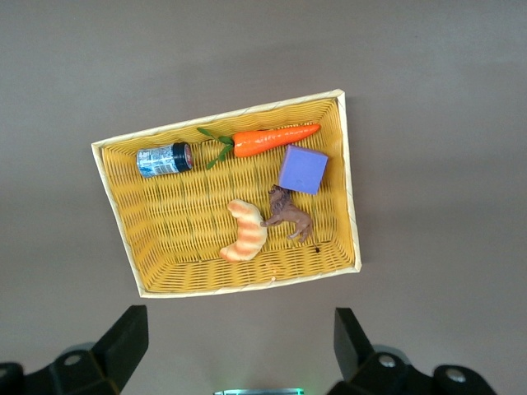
Forward gap along the gripper's axis between gripper tips and the purple block at <302, 169>?
Answer: Approx. 332 millimetres.
What's the z-distance of the toy carrot at <249, 143> from the camera?
Answer: Looks like 503 millimetres.
Does the yellow basket at <176, 222> appear on the left or right relative to the tool tip?
Answer: The answer is left.
